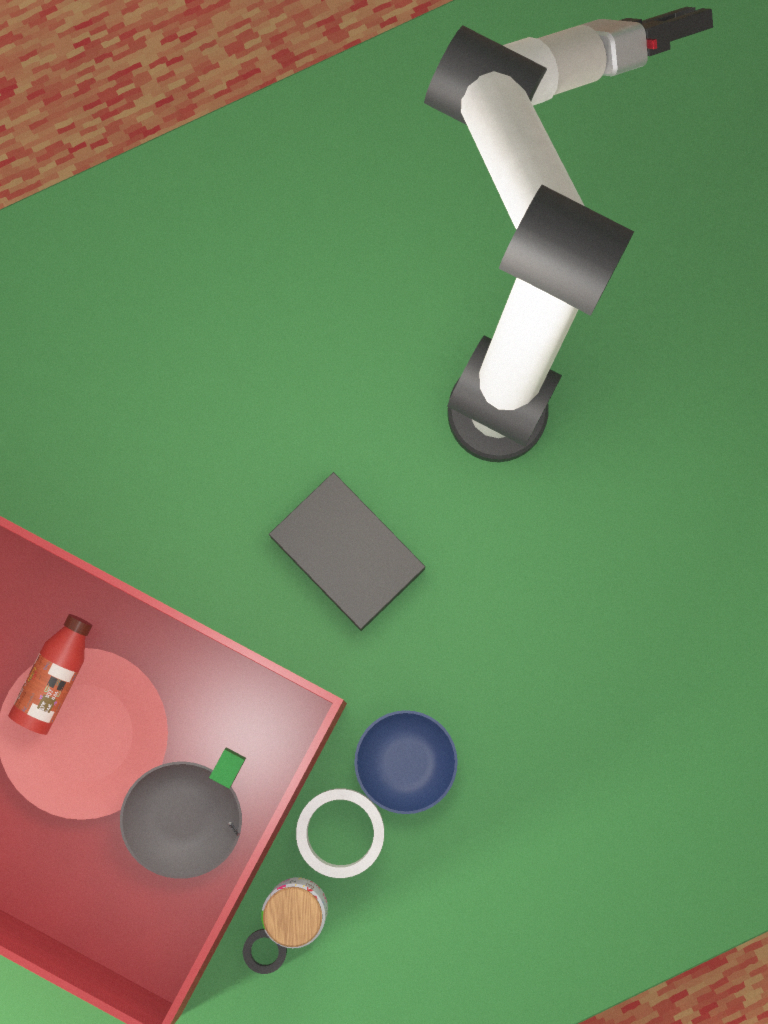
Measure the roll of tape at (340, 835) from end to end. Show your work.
Physical size ~ 9.9 cm
Endpoints: (340, 788), (340, 877)
Size in pixels = 877 - 788 = 89 px
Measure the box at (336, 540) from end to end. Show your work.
Physical size ~ 15.3 cm
Endpoints: (300, 503), (393, 599)
Size in pixels = sqrt((393 - 300)**2 + (599 - 503)**2) = 134 px
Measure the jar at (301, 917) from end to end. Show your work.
Physical size ~ 6.7 cm
Endpoints: (270, 894), (320, 931)
Size in pixels = sqrt((320 - 270)**2 + (931 - 894)**2) = 62 px
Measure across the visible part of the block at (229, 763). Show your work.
Physical size ~ 3.9 cm
Endpoints: (219, 783), (235, 752)
Size in pixels = sqrt((235 - 219)**2 + (783 - 752)**2) = 35 px
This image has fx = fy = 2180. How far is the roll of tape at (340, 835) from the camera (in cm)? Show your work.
Distance = focal length * physical size / size in pixels = 2180 * 9.9 / 89 = 242.5 cm
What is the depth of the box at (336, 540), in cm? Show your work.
Distance = focal length * physical size / size in pixels = 2180 * 15.3 / 134 = 248.9 cm
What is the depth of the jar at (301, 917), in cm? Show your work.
Distance = focal length * physical size / size in pixels = 2180 * 6.7 / 62 = 235.6 cm
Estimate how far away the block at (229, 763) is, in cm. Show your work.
Distance = focal length * physical size / size in pixels = 2180 * 3.9 / 35 = 242.9 cm
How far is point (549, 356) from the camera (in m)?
2.20
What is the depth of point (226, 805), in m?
2.47
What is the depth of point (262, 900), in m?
2.48
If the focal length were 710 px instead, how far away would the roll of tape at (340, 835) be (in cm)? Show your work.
Distance = focal length * physical size / size in pixels = 710 * 9.9 / 89 = 79.0 cm
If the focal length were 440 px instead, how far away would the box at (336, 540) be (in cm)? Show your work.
Distance = focal length * physical size / size in pixels = 440 * 15.3 / 134 = 50.2 cm
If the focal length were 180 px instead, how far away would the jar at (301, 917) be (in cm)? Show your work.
Distance = focal length * physical size / size in pixels = 180 * 6.7 / 62 = 19.5 cm
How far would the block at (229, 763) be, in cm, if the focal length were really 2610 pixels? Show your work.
Distance = focal length * physical size / size in pixels = 2610 * 3.9 / 35 = 290.8 cm
